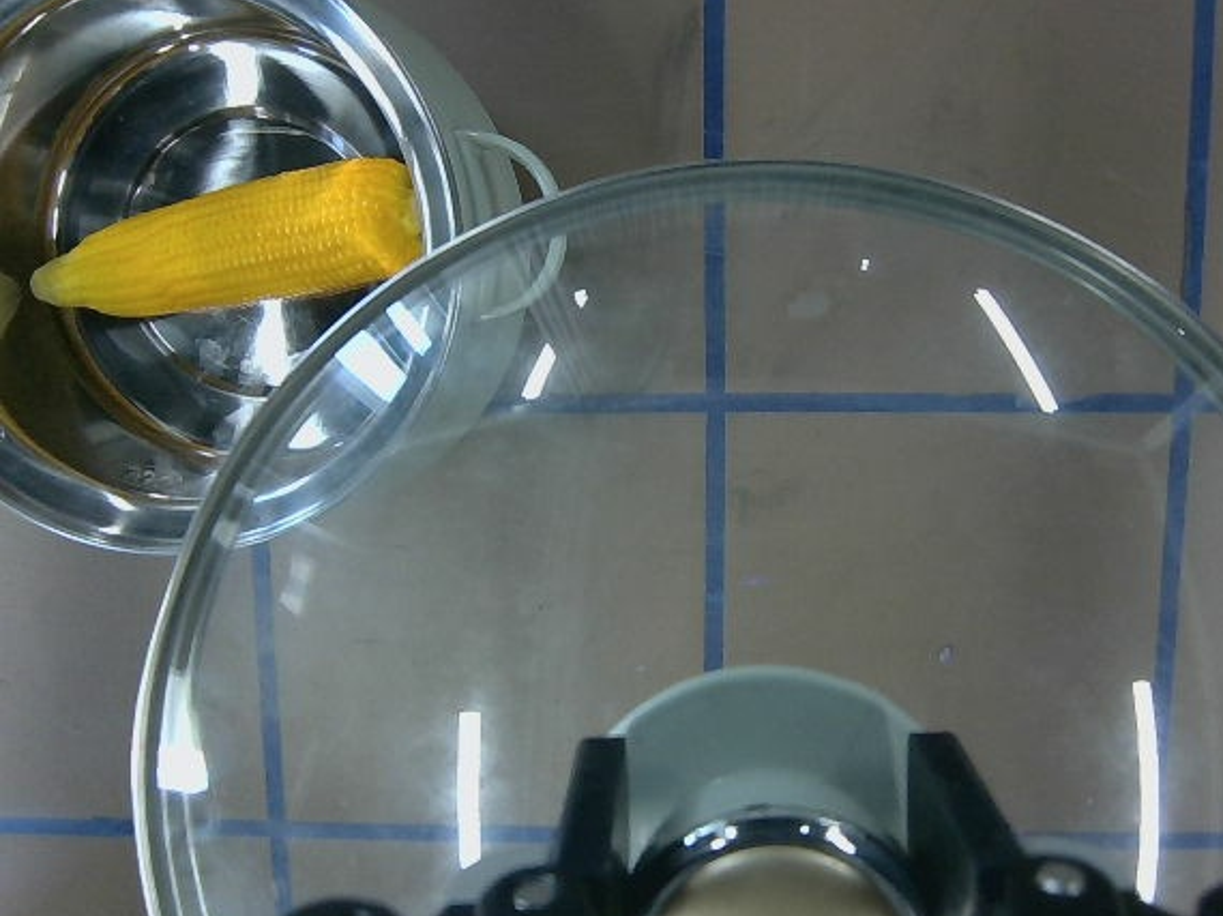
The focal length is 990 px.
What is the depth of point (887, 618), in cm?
52.0
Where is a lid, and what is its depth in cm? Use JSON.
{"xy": [850, 423], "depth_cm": 50.6}
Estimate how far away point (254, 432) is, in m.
0.20
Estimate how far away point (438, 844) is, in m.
0.49
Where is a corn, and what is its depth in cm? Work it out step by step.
Location: (335, 226)
Edges: (212, 194), (235, 305)
Apparent size = √((235 − 212)² + (305 − 194)²) = 113 px
Actual size ≈ 4.7 cm
Distance from the camera = focal length × actual size ÷ apparent size = 990 × 4.7 ÷ 113 = 41.2 cm
